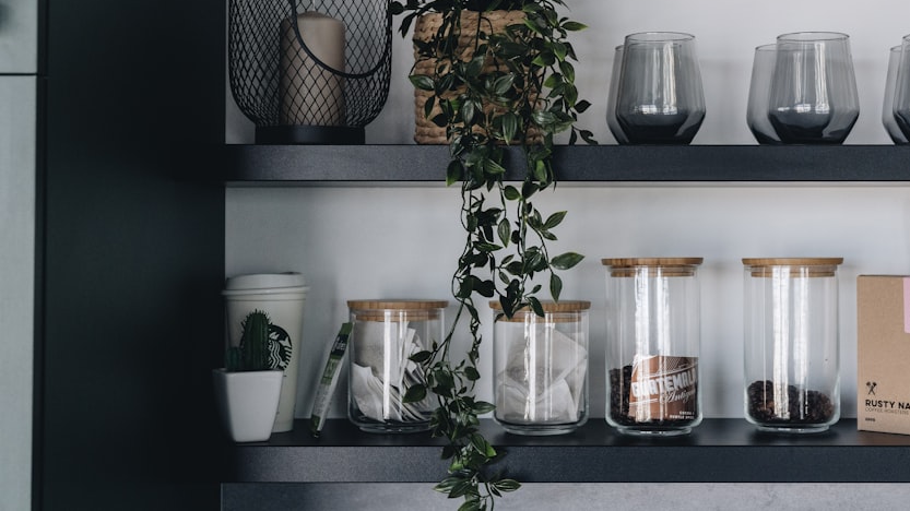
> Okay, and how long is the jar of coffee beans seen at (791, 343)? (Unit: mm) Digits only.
163
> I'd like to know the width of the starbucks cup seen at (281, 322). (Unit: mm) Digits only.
76
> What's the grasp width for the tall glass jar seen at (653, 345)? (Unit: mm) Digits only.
84
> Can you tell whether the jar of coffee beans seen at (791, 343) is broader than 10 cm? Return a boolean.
false
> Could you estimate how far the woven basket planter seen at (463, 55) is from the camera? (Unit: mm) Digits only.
1444
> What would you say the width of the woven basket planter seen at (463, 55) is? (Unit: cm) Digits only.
13.2
